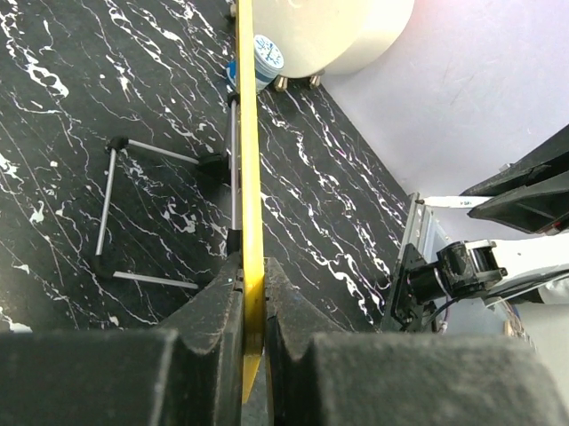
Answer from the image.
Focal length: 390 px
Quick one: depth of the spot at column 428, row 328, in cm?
68.3 cm

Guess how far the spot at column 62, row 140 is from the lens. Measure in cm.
35.4 cm

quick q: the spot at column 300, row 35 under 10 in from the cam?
no

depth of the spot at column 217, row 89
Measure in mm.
559 mm

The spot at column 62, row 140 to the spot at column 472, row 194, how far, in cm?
37.7 cm

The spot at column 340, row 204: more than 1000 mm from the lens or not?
no

